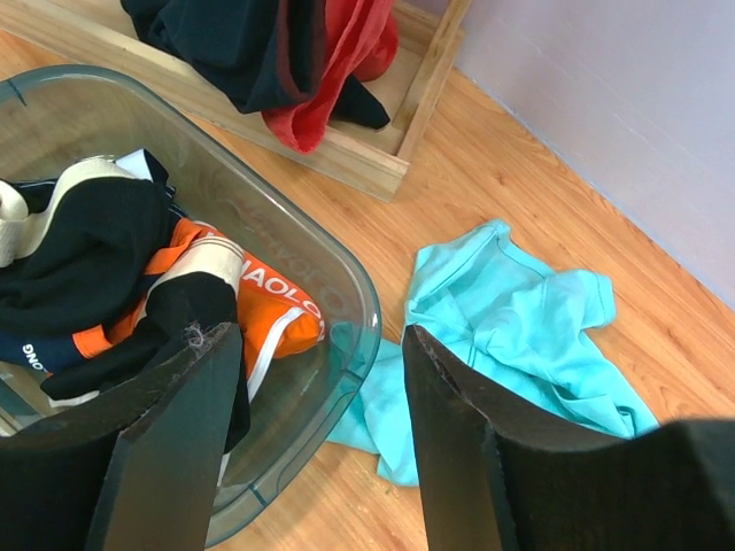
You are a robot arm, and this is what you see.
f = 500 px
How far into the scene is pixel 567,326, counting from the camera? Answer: 430 mm
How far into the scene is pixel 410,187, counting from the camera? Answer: 533 mm
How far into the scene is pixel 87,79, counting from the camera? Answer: 394 mm
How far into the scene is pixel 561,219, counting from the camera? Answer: 567 mm
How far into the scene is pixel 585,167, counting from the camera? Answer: 594 mm
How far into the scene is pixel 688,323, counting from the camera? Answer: 552 mm
